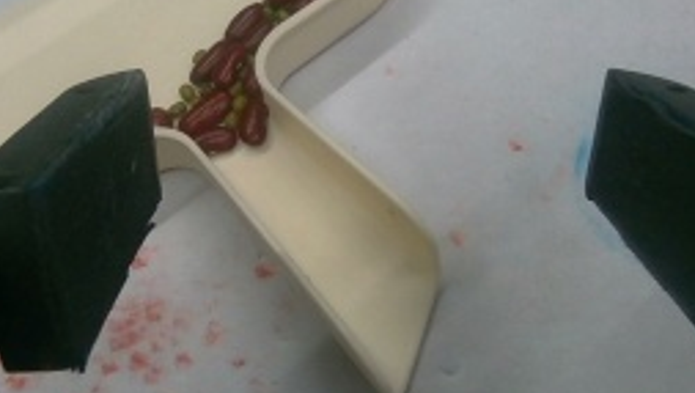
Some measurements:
Any idea how far the surface at (449, 169) is from the surface at (526, 191)? I need it in centimeters. Round it. Leave out the unit. Answer: 2
Range to the surface at (284, 89)? I need it in centimeters. Round it. Leave out the unit. Answer: 17
Figure out whether the surface at (75, 130) or the surface at (303, 377) is nearer the camera. Answer: surface at (75, 130)
Is distance camera to the surface at (273, 306) smaller than 19 centimetres? Write 1 for yes and 0 for no. Answer: 1
